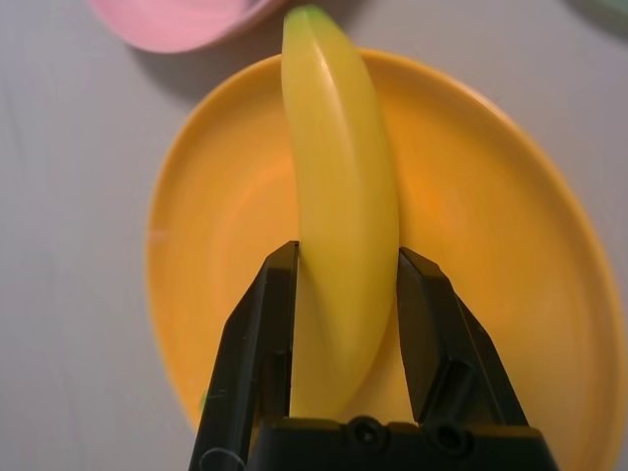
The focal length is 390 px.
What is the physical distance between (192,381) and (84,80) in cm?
21.2

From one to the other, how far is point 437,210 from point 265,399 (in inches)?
3.67

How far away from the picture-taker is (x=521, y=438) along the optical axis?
0.060 meters

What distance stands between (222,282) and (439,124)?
132mm

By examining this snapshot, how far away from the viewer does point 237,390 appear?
0.075 meters

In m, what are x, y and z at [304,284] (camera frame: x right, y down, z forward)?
(-0.003, 0.016, 0.131)

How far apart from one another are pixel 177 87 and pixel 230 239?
3.46 inches

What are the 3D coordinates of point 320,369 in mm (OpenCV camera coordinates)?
(2, 46, 134)

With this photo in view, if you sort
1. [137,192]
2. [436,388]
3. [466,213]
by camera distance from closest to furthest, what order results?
1. [436,388]
2. [466,213]
3. [137,192]

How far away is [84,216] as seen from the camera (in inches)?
11.51

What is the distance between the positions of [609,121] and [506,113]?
0.087 ft

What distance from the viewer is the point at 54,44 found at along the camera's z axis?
0.281 metres

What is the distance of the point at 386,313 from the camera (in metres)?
0.127

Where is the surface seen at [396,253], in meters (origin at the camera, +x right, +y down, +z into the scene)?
(0.026, 0.006, 0.124)

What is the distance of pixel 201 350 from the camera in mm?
215

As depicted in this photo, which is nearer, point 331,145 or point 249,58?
point 331,145

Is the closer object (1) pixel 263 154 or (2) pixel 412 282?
(2) pixel 412 282

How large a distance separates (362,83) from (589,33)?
0.061m

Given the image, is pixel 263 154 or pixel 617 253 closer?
pixel 617 253

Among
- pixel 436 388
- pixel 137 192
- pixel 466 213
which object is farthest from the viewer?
pixel 137 192

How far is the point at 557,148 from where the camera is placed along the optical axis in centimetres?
11.4

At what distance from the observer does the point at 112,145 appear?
257 mm

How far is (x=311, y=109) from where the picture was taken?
4.66 inches
